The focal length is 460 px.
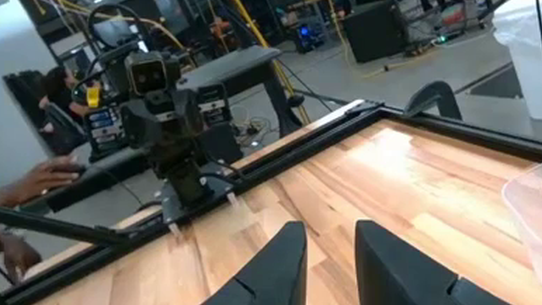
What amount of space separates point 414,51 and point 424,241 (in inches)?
166.83

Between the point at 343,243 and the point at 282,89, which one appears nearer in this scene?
the point at 343,243

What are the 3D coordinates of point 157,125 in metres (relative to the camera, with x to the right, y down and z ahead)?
(-0.136, -0.032, 0.560)

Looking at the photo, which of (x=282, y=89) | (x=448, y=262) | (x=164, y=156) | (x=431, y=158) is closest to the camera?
(x=448, y=262)

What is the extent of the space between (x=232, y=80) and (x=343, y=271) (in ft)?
2.609

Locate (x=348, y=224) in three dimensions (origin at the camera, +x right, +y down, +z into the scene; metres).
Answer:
(0.094, 0.086, 0.542)

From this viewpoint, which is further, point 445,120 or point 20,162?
point 20,162

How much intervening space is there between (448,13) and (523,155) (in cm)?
438.2

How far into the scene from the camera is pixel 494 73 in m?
3.071

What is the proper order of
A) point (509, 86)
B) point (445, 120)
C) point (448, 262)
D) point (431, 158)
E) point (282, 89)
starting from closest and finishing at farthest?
point (448, 262), point (431, 158), point (445, 120), point (282, 89), point (509, 86)

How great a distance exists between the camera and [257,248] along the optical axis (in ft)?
1.927

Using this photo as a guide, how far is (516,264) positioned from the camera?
0.369m

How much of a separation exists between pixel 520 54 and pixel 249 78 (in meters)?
1.599

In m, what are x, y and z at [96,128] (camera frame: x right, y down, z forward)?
(-0.217, -0.030, 0.580)

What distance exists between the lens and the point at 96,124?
578 millimetres

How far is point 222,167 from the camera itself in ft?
2.887

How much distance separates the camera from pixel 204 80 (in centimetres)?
120.5

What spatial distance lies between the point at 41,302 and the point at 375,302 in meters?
0.756

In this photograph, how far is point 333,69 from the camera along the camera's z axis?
16.640 feet

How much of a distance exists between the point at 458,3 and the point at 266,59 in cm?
403.4

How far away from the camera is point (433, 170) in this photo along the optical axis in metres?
0.572

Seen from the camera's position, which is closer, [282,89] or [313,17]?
[282,89]

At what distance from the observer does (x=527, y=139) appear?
508 millimetres
